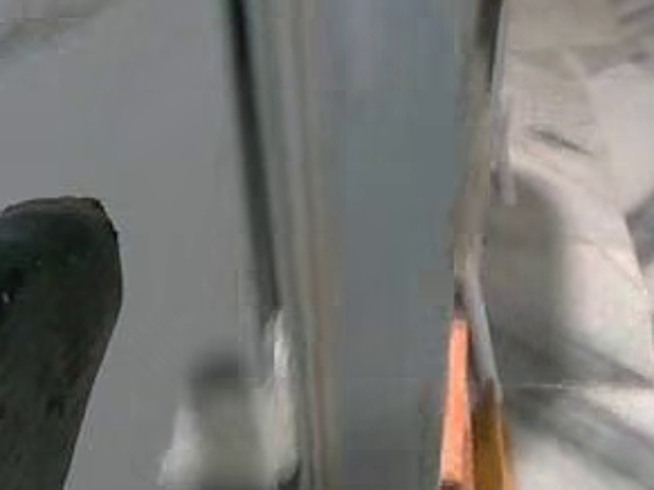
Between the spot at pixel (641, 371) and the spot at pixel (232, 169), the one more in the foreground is the spot at pixel (232, 169).
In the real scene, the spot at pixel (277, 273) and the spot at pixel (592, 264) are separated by 1.12 meters, point to point.
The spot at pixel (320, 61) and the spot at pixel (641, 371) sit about 1.04 meters from each other.
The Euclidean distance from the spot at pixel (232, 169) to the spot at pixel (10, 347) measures 0.09 meters.
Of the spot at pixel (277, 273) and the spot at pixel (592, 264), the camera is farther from the spot at pixel (592, 264).
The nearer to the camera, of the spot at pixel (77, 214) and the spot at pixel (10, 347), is the spot at pixel (10, 347).
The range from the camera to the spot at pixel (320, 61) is 0.14 meters.
